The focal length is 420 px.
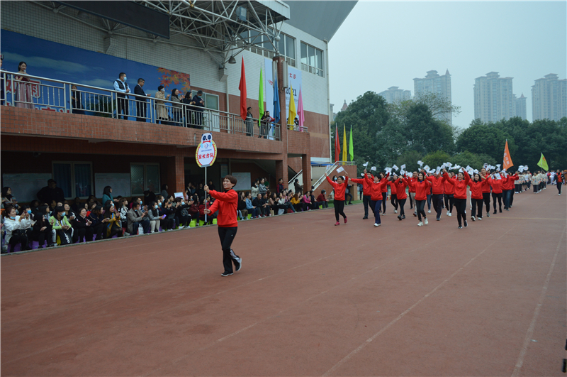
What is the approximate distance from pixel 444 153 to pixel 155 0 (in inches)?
1753

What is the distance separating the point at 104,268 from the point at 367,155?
55033 mm

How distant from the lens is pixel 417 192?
14.6 metres

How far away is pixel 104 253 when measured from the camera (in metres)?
10.3

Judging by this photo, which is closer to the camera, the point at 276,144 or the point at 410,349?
the point at 410,349

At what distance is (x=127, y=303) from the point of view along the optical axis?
19.8 feet

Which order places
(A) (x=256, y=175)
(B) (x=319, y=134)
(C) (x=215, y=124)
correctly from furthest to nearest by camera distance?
(B) (x=319, y=134) → (A) (x=256, y=175) → (C) (x=215, y=124)

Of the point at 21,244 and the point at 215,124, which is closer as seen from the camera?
the point at 21,244

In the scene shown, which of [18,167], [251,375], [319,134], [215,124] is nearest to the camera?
[251,375]

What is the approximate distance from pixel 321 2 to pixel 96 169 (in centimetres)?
2285

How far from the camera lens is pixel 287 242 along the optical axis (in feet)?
37.7

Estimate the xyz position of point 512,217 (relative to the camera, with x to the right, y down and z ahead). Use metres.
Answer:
(9.01, 1.15, 16.36)

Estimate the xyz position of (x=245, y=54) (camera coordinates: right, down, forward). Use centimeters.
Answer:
(-236, -832, 2578)

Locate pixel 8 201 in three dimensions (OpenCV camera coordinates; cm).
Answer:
(-757, 37, 1141)

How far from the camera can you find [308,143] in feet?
84.6

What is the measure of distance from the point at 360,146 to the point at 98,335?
189 ft

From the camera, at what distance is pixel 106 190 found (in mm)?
14047

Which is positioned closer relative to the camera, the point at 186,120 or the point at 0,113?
the point at 0,113

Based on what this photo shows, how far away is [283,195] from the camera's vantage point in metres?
21.3

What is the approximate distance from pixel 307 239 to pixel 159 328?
7.30 metres

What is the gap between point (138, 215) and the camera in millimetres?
13703

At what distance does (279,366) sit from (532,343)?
2666mm

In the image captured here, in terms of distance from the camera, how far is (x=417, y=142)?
61500 millimetres
